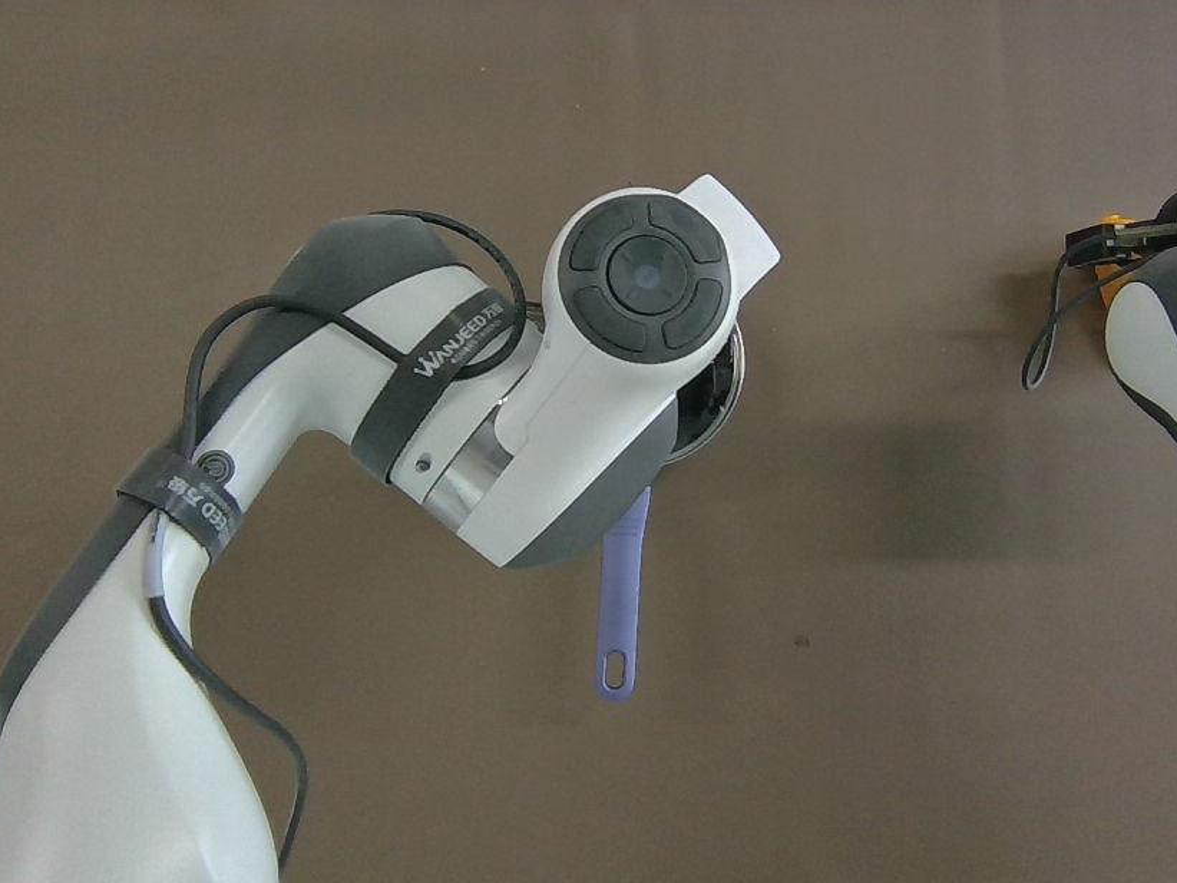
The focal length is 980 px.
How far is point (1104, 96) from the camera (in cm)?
92.5
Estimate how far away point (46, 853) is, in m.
0.311
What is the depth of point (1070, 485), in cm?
86.6
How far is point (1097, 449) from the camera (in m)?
0.880
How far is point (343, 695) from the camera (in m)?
0.841
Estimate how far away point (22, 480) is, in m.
0.854
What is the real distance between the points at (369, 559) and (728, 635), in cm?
31.9
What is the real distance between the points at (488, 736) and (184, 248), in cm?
50.9
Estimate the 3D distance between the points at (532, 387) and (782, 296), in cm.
52.8
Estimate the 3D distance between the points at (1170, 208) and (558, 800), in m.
0.676
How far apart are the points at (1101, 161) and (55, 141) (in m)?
0.964
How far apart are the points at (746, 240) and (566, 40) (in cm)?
46.9
